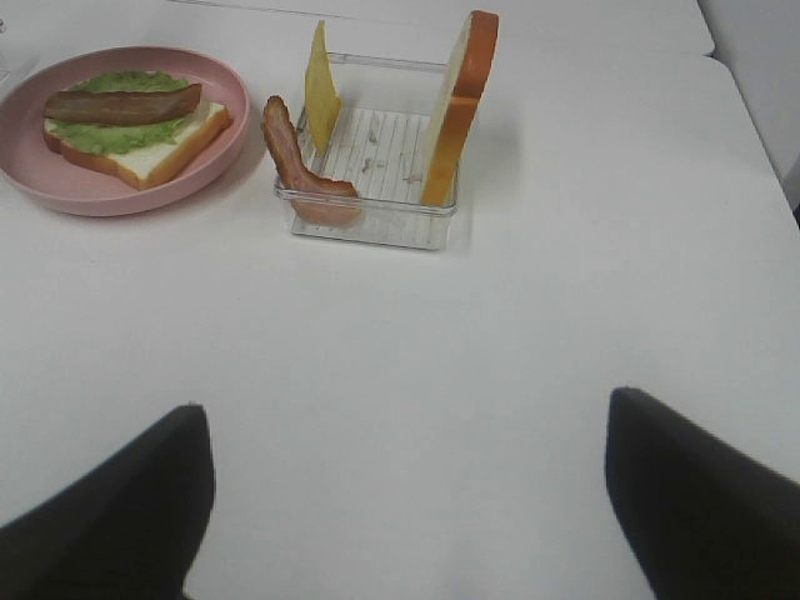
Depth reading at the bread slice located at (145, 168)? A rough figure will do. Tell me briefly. Approximately 49 centimetres.
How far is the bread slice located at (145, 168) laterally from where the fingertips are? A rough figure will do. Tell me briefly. Probably 19 centimetres to the left.
